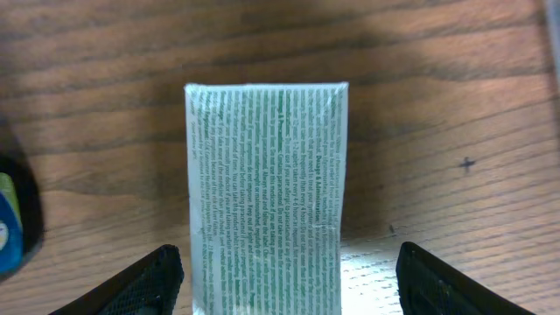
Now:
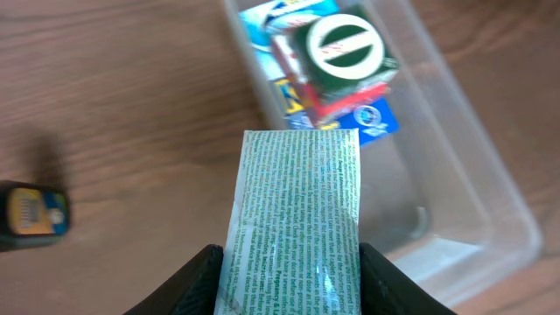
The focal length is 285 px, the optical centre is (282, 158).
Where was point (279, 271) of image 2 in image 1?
moved
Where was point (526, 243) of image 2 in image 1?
out of view
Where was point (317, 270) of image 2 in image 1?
moved
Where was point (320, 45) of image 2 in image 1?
out of view
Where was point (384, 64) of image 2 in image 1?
out of view
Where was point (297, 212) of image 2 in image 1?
moved
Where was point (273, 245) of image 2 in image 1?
moved
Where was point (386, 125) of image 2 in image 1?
out of view
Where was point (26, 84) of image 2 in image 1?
out of view
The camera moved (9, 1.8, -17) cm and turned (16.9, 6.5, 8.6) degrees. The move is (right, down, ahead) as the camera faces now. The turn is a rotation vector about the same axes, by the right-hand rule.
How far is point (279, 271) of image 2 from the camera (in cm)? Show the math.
Match in image 1: it moved, so can't triangulate
Depth ≈ 7.8 cm
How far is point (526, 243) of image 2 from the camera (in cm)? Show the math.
Match in image 1: out of view, so can't triangulate
Depth ≈ 28.3 cm
